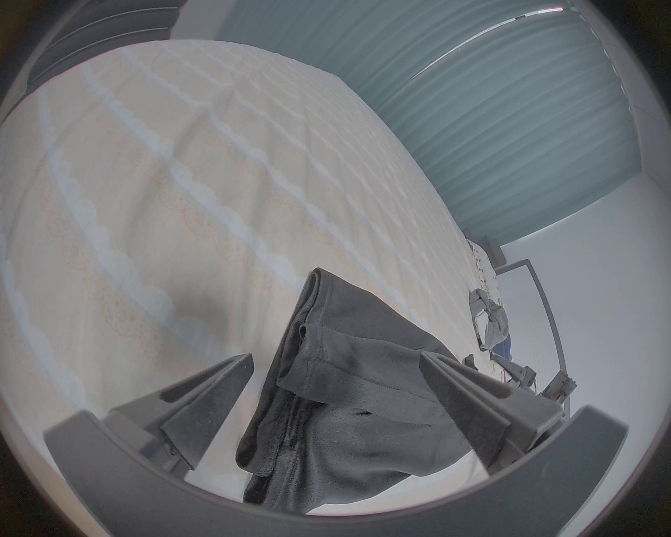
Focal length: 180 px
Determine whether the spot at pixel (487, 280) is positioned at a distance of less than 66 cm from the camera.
nope

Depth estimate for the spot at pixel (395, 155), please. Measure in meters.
0.574 m

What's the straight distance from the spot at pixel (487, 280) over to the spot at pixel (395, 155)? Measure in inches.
39.5 in

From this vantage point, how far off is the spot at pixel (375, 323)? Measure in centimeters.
17.2 cm

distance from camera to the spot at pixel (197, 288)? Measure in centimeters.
9.5 cm

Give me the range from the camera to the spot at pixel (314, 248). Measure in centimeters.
17.0 cm

